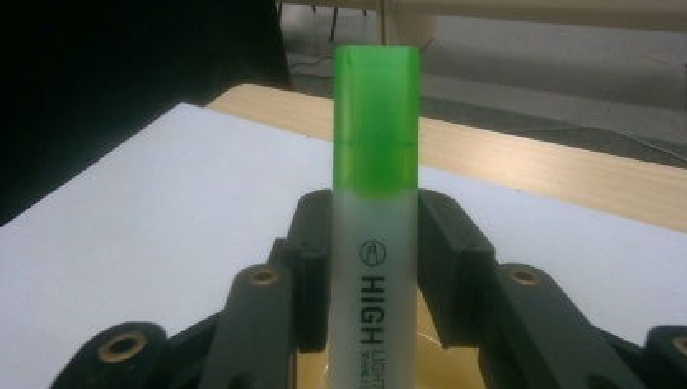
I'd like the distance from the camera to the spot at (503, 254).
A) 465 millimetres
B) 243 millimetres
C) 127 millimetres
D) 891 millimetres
B
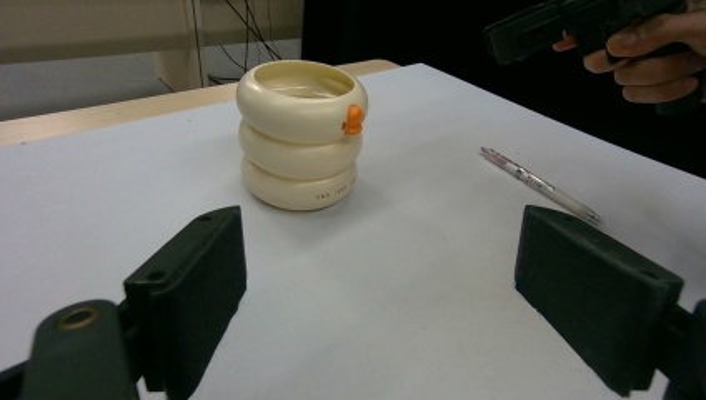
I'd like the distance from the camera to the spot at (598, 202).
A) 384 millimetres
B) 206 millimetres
A
